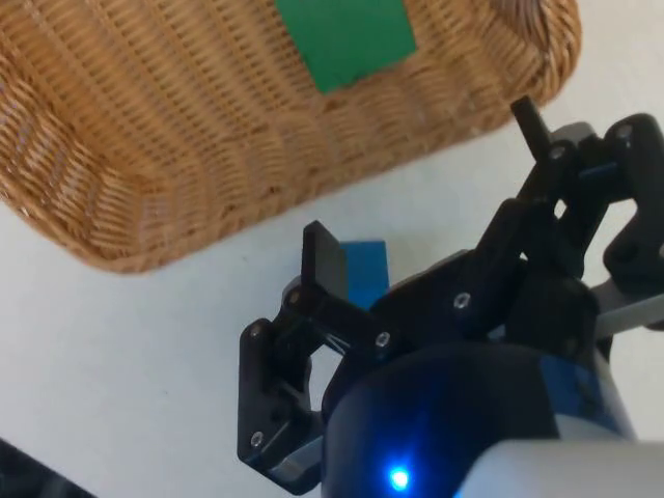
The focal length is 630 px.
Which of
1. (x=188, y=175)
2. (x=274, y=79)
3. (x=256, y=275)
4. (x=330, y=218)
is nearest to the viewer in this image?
(x=274, y=79)

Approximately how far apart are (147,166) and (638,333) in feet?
1.253

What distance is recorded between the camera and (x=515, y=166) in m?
0.397

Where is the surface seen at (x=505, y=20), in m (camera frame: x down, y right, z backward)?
(-0.116, 0.083, -0.308)

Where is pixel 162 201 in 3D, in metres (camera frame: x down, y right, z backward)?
(-0.035, -0.104, -0.383)

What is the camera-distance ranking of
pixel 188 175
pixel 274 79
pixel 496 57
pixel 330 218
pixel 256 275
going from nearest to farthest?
pixel 496 57
pixel 274 79
pixel 188 175
pixel 330 218
pixel 256 275

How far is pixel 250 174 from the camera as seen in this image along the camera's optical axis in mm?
355

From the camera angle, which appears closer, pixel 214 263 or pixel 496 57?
pixel 496 57

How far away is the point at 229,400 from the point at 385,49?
1.196 ft

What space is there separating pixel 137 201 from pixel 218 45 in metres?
0.111

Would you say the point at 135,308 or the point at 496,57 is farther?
the point at 135,308

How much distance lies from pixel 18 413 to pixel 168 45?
15.27 inches

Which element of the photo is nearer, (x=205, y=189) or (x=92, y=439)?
(x=205, y=189)

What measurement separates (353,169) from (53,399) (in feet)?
1.234

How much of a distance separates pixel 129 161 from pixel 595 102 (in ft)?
0.905

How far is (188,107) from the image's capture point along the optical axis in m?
0.358

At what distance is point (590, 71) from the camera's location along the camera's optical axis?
1.170ft

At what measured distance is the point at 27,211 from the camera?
1.135 ft

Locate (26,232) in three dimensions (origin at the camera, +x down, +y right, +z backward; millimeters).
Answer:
(-19, -210, -434)

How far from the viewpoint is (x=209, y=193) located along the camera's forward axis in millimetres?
366

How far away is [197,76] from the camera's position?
1.131 feet

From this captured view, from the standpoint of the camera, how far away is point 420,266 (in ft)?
1.476

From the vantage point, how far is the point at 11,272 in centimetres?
45.7
